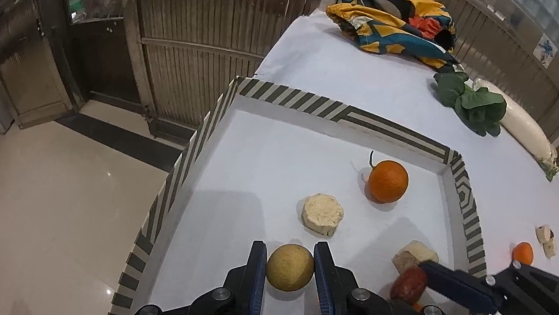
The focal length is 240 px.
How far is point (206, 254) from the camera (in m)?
0.138
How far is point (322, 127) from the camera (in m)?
0.204
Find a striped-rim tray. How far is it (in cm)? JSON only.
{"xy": [330, 109], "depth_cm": 19.1}
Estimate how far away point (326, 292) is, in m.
0.083
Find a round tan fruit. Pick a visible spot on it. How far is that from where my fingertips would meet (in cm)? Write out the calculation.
Where the fingertips would meet: at (288, 255), depth ≈ 13.1 cm
Round tan fruit: at (289, 268), depth ≈ 11.1 cm
Ahead = object depth - fingertip depth = 11.1 - 13.1 = -2.0 cm
Right of the fingertips ≈ 0.1 cm
Down from the fingertips ≈ 0.1 cm
Distance = √(ahead² + right² + down²) = √((-2.0)² + 0.1² + 0.1²) = 2.0 cm
